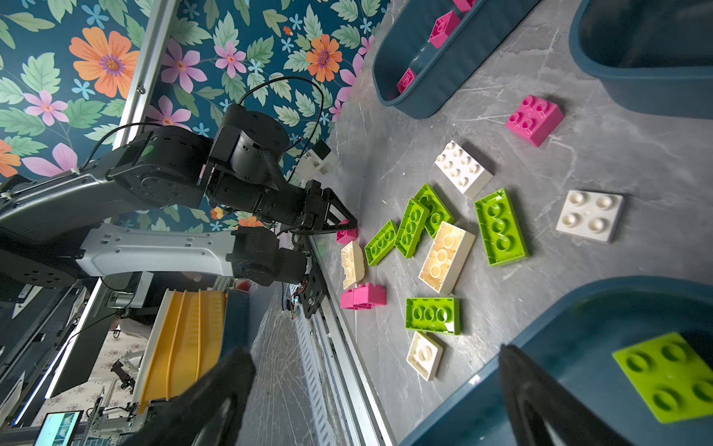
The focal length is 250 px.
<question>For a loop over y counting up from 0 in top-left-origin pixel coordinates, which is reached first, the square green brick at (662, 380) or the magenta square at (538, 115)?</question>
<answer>the magenta square</answer>
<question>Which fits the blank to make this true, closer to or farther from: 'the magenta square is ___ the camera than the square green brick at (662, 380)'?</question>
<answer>farther from</answer>
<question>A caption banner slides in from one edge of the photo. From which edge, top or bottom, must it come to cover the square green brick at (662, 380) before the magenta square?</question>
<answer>bottom</answer>
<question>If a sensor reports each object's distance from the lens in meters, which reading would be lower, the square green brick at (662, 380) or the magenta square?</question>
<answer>the square green brick</answer>
